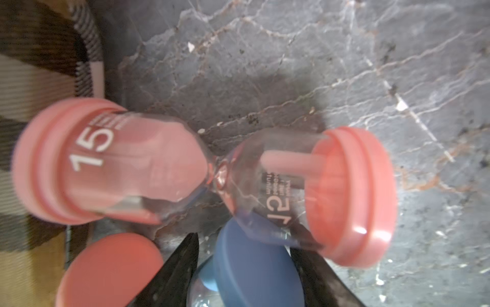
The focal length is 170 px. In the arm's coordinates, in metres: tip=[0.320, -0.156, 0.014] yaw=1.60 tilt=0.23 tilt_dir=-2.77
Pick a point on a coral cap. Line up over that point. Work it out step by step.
Coral cap: pixel (111, 271)
Where the gripper would land: (245, 241)
Offset right in the picture: about -0.062 m
Offset up in the picture: about 0.000 m
Picture right, in the arm's axes = (cos(yaw), sin(yaw)) = (cos(1.60), sin(1.60)) = (-0.029, 1.000)
Picture up, in the arm's axes = (-sin(yaw), cos(yaw)) = (-1.000, -0.029)
Move = offset right * picture right + offset up * picture up = -0.062 * (-0.029, 1.000) + 0.000 * (-1.000, -0.029) = (0.002, -0.062) m
Target = tip + move = (0.320, -0.156) + (0.002, -0.062) = (0.322, -0.218) m
Distance to move = sqrt(0.002^2 + (-0.062)^2) = 0.062 m
Already lined up (within 0.02 m)? 0.062 >= 0.02, so no
